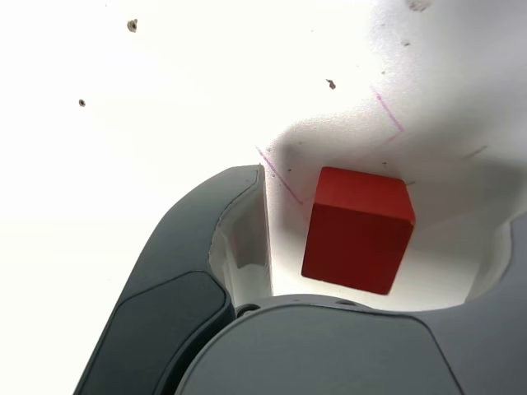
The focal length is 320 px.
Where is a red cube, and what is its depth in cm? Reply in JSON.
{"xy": [358, 231], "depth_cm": 13.1}
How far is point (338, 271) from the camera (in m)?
0.142
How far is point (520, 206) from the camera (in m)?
0.147
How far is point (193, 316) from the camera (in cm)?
6.5
